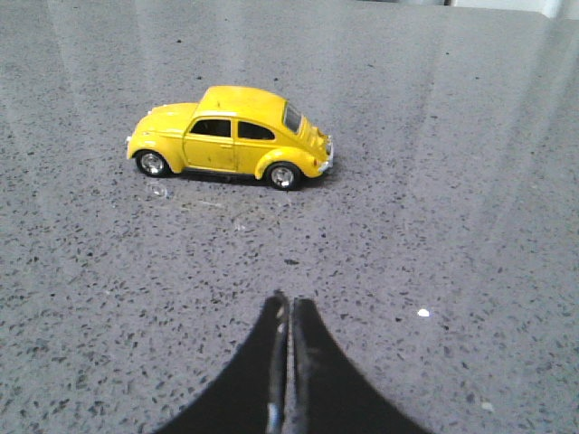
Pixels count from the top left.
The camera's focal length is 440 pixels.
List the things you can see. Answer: Toy car, speckled grey surface
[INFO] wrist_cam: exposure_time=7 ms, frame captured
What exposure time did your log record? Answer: The log recorded an exposure time of 7 ms.
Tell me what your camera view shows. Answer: A small yellow toy car with a rounded body sits on a shiny, speckled grey surface.
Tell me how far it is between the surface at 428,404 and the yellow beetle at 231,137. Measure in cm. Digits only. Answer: 14.6
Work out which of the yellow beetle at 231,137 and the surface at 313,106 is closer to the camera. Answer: yellow beetle at 231,137
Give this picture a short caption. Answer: Yellow toy car on speckled countertop
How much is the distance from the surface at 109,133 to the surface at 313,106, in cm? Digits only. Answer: 13.7
